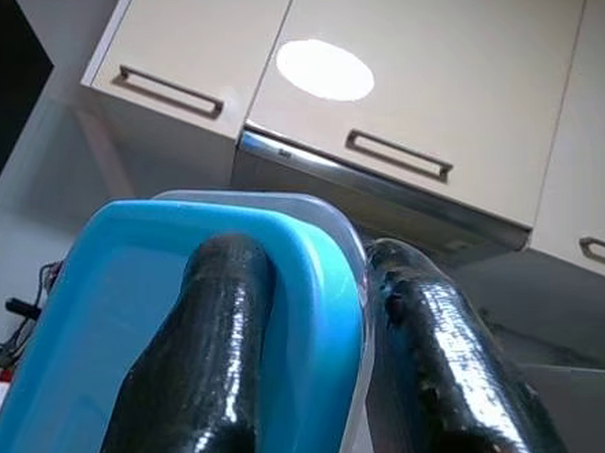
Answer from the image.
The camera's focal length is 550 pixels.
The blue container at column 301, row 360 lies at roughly 85mm from the camera.
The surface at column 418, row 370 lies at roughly 67mm from the camera.
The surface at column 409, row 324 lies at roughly 74mm from the camera.
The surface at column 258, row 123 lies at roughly 903mm from the camera.
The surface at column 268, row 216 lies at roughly 108mm from the camera.
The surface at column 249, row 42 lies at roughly 931mm from the camera.
